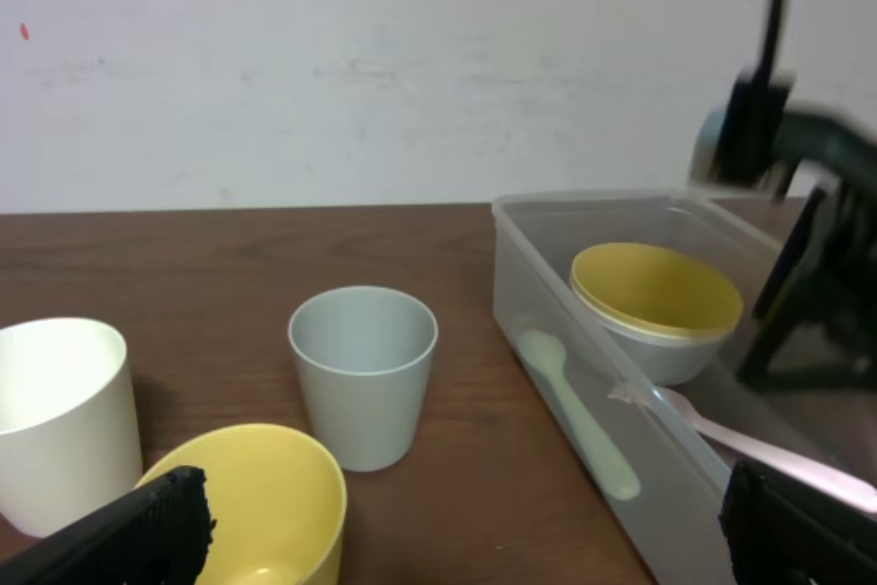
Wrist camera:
I'm trying to figure out which is closer to the gripper's fingertips, the yellow cup seen at x=276, y=496 or the yellow bowl seen at x=660, y=291. Which is it? Answer: the yellow cup
In camera depth, does carrying the white cup seen at x=55, y=374 to the yellow bowl seen at x=660, y=291 take it farther from the lens or closer to the lens? Answer: farther
Which sideways direction should the gripper take to stay clear of the white cup seen at x=55, y=374? Answer: right
